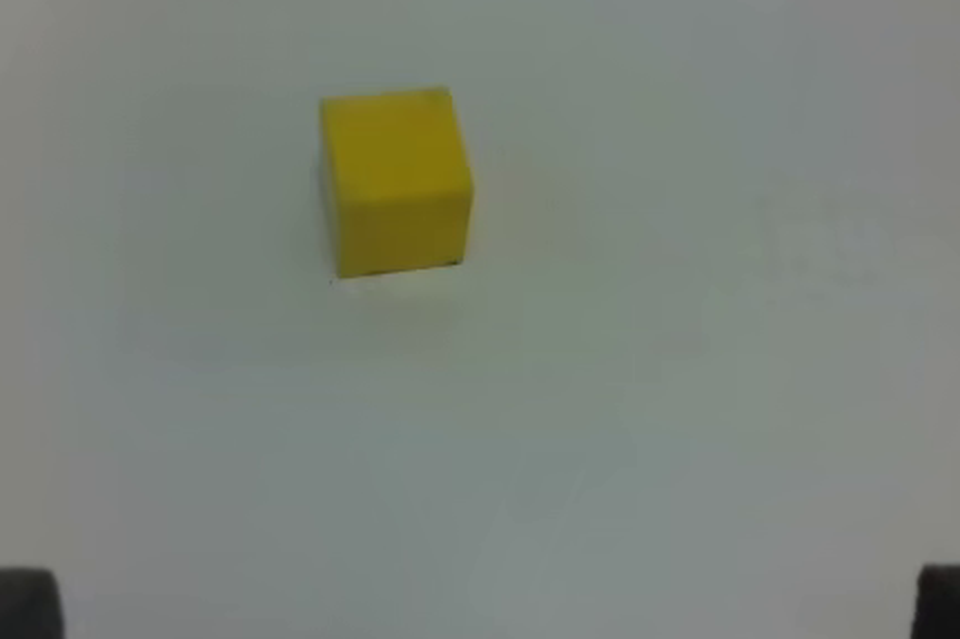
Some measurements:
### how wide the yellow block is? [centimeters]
4.1 cm

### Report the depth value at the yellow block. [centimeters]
38.7 cm

